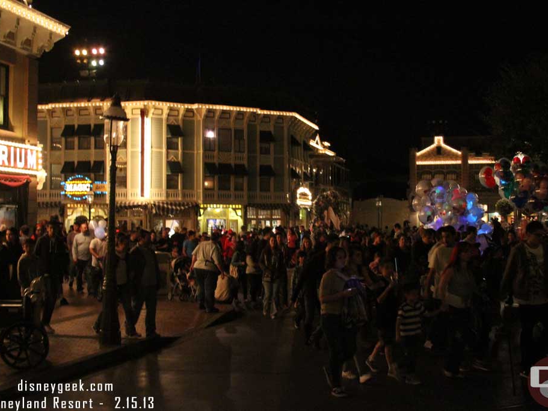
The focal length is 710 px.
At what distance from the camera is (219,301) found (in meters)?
17.3

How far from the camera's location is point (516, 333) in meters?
13.1

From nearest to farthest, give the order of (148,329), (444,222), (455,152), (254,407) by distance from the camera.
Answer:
(254,407), (148,329), (444,222), (455,152)

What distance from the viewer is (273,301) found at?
15.7m

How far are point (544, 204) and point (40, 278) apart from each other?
16606mm

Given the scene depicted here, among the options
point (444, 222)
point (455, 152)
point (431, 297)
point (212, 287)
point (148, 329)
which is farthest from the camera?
point (455, 152)

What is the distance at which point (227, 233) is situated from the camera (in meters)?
23.5

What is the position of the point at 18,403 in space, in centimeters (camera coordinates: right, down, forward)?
(-283, 219, 790)

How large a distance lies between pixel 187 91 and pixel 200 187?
6177 mm

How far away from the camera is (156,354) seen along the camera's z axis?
11.2 m

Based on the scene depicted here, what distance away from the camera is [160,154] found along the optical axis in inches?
1757

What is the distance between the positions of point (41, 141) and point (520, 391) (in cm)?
4154

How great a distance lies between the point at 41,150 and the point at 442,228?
13219mm

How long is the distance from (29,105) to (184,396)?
13.5m

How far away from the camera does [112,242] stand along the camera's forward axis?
11524 millimetres

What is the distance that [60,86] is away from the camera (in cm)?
4525

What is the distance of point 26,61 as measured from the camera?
63.1 feet

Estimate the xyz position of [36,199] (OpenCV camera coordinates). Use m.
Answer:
(-6.58, -0.17, 19.79)

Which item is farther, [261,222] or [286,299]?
[261,222]

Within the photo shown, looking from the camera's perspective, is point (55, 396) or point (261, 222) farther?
point (261, 222)

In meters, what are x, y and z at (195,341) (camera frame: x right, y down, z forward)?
(-1.35, 2.35, 12.34)

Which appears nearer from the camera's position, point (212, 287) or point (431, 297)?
point (431, 297)

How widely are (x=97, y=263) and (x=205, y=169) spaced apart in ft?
93.5
